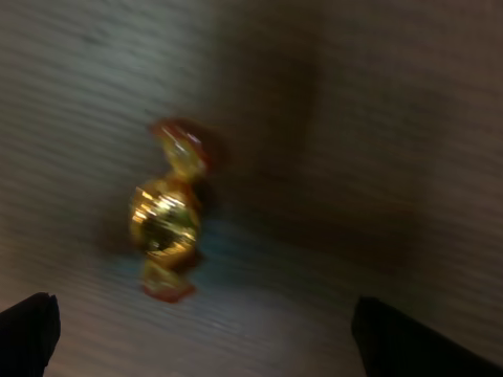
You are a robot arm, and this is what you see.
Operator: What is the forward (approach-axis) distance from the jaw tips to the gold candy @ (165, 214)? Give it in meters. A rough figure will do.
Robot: About 0.01 m along the axis.
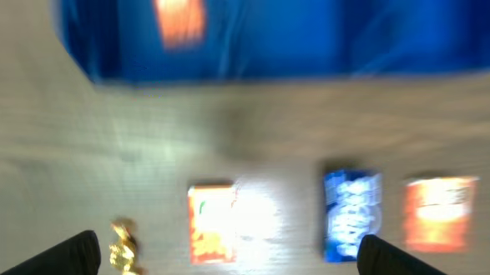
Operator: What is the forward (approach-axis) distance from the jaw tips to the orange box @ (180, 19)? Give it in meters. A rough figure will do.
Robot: About 0.19 m along the axis.
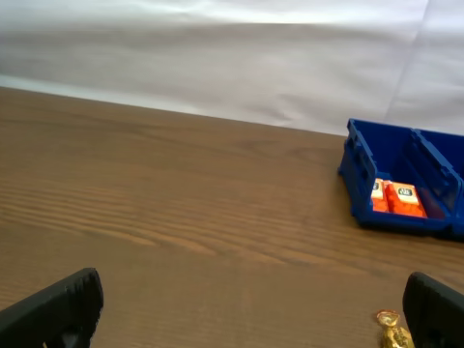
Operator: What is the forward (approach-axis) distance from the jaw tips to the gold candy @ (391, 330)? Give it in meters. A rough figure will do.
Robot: About 0.11 m along the axis.
